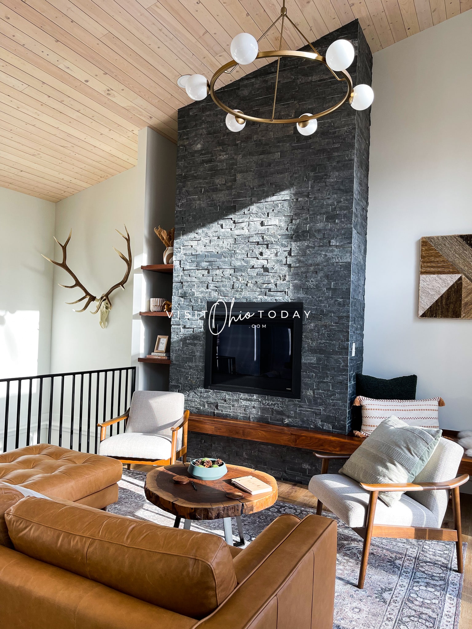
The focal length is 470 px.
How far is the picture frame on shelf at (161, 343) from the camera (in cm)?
496.1
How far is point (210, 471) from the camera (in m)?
2.709
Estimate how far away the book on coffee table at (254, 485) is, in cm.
260.4
